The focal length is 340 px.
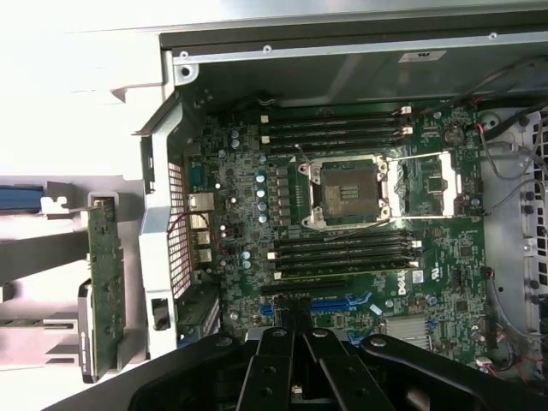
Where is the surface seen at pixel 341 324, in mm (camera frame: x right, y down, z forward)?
(72, 121, 355)

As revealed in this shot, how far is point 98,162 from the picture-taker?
0.368 meters

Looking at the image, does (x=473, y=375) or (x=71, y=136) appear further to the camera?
(x=71, y=136)

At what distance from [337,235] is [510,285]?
20.9 cm

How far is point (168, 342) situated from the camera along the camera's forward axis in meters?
0.203

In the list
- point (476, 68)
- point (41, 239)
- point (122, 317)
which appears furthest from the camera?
point (122, 317)

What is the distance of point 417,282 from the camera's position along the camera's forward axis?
0.357 meters

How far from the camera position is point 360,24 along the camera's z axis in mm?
201

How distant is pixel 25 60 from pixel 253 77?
0.290 m

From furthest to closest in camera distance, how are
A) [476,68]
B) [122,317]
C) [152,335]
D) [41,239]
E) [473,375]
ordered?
[122,317] → [41,239] → [476,68] → [152,335] → [473,375]

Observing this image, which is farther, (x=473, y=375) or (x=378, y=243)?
(x=378, y=243)

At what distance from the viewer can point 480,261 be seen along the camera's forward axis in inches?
14.08

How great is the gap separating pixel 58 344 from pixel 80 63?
308 mm

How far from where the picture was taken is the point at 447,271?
1.172 feet

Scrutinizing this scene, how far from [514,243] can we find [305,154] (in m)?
0.255

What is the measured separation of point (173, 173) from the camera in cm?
28.4

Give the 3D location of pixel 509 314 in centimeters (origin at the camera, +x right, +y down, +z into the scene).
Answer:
(26.4, 11.7, 37.1)

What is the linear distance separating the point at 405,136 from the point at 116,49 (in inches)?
10.68

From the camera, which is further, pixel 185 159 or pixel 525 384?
pixel 525 384

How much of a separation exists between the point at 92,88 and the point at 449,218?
0.410m

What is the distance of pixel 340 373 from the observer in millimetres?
84

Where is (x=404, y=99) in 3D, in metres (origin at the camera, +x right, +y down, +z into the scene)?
(0.135, -0.113, 0.344)

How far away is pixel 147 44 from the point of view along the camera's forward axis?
0.647 ft
